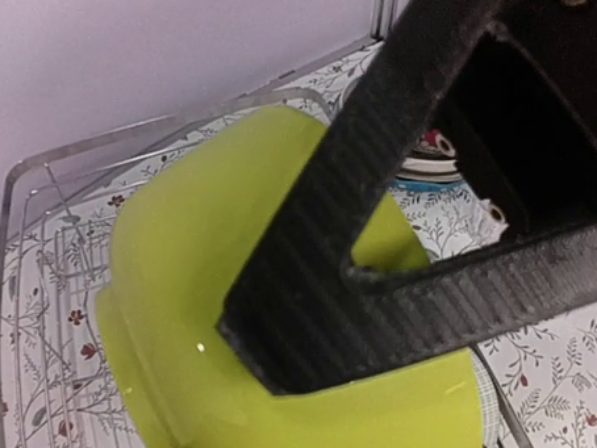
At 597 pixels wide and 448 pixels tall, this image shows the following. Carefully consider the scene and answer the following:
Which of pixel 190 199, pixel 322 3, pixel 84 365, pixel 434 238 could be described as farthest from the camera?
pixel 322 3

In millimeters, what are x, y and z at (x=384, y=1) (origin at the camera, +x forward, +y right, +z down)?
(692, 143, -380)

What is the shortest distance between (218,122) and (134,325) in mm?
520

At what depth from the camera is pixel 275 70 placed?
63.8cm

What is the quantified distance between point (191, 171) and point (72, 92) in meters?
0.430

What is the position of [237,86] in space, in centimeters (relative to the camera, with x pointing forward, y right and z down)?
(60.1, -8.6, -19.2)

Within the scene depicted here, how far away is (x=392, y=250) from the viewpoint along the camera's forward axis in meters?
0.064

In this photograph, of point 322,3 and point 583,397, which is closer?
point 583,397

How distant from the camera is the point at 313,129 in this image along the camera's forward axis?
0.261ft

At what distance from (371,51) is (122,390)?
2.271ft

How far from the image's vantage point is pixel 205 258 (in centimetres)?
6.9

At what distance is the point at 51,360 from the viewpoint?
0.361 m

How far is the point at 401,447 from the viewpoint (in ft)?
0.207

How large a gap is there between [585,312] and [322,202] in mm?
446

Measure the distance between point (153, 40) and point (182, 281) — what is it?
47.2 centimetres

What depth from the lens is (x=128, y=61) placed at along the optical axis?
45.4cm

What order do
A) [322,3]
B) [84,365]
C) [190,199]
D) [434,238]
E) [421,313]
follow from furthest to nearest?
[322,3] > [434,238] > [84,365] > [190,199] > [421,313]

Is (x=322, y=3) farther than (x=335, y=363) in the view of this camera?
Yes

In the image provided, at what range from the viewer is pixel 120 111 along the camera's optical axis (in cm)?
48.7

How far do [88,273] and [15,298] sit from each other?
0.088 meters

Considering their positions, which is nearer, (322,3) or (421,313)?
(421,313)

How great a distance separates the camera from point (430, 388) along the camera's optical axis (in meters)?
0.062

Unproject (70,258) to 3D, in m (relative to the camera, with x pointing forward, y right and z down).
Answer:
(0.431, -0.241, 0.034)
